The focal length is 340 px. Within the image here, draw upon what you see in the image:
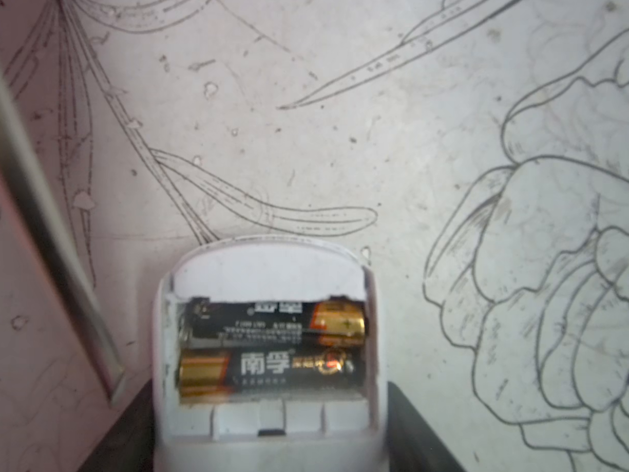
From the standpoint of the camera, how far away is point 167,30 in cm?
9.1

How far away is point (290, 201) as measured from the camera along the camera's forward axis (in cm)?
9.8

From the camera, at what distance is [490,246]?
10.6 cm

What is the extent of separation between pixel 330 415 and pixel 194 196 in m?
0.063

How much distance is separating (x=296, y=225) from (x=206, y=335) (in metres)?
0.036

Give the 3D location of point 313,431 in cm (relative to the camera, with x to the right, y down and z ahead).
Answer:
(-0.1, 4.3, 8.6)

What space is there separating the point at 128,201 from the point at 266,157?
0.041 m

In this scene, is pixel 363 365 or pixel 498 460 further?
pixel 498 460

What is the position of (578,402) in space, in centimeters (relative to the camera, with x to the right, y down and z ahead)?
(7.3, 4.3, 11.2)

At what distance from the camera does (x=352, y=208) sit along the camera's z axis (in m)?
0.101

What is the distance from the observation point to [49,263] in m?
0.091

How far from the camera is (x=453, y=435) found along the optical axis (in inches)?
4.25

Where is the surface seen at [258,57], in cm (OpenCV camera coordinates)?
(-1.7, -4.8, 9.5)

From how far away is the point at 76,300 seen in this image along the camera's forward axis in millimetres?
92

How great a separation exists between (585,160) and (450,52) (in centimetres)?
4.8

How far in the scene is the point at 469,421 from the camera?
0.356 feet

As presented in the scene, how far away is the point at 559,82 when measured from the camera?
106 mm

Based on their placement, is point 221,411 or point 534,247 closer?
point 221,411

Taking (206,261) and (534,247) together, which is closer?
(206,261)

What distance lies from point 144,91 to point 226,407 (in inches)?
3.20

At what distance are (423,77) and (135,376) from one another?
4.51 inches
